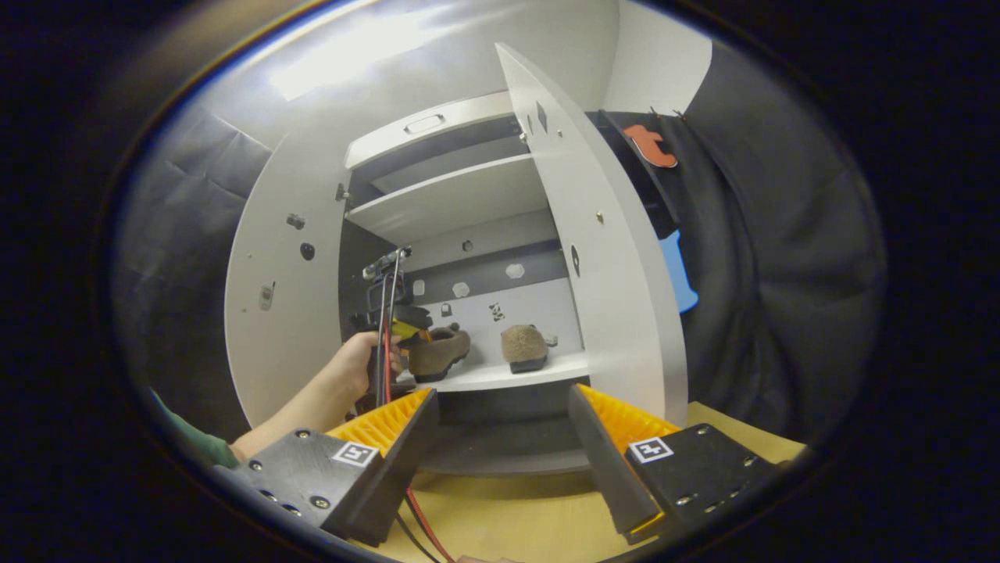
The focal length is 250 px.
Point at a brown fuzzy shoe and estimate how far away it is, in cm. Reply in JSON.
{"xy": [522, 342], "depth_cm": 37.5}
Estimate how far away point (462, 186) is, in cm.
51.9
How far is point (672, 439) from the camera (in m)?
0.06
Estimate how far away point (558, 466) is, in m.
0.30
